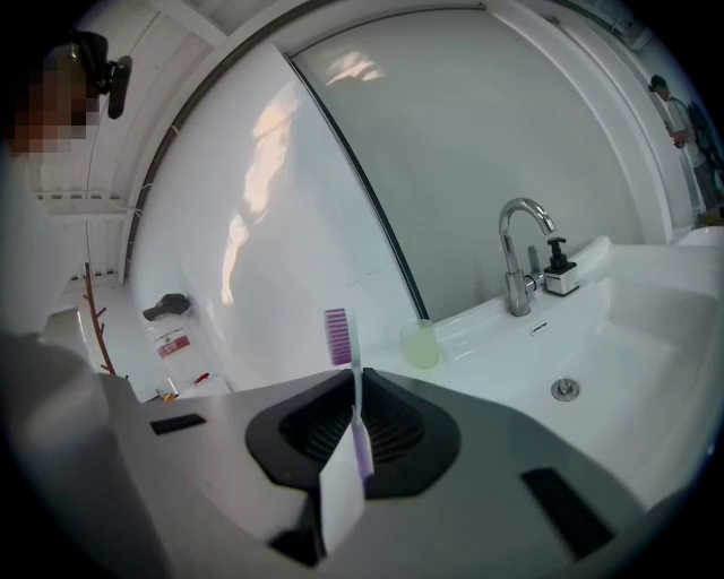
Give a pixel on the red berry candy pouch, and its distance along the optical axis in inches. Red berry candy pouch not found.
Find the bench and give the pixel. Not in the image.
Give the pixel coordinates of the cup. x=421, y=343
